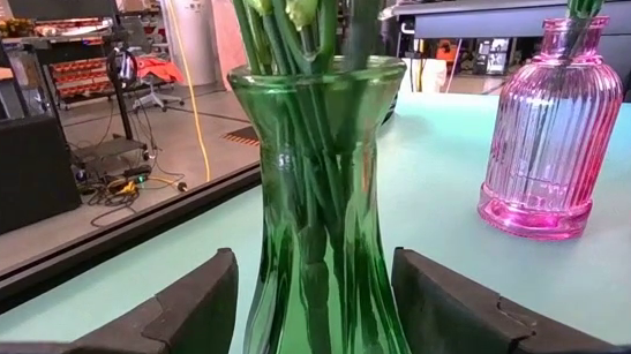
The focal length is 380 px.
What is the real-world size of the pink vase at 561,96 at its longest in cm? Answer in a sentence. It's about 12.6 cm long.
